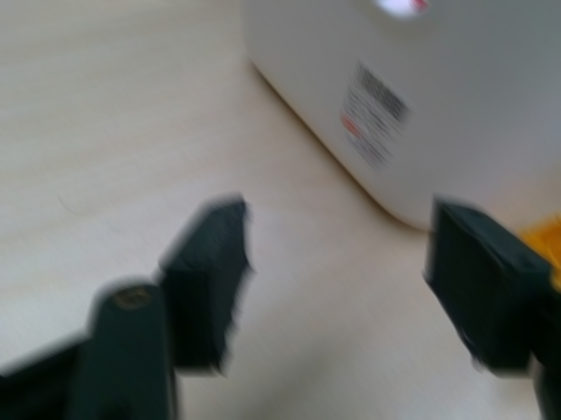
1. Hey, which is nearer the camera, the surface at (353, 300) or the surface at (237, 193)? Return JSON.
{"value": "surface at (353, 300)"}
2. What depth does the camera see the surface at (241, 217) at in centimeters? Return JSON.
{"value_cm": 9.3}
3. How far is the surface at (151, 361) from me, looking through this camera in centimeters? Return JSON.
{"value_cm": 5.4}
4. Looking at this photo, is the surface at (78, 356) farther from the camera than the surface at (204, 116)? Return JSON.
{"value": false}
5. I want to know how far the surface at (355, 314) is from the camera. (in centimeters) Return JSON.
{"value_cm": 14.9}
